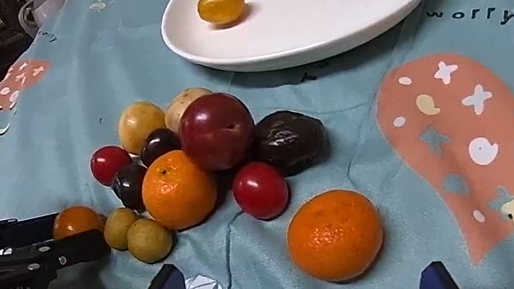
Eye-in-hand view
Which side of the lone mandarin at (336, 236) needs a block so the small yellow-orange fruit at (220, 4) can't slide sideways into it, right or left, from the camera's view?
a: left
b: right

a

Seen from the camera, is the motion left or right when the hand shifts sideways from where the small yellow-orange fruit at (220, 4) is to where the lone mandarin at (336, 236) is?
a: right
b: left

a

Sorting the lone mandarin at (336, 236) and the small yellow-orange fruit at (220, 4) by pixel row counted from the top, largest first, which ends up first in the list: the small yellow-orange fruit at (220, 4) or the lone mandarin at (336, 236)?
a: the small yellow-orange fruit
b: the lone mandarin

b

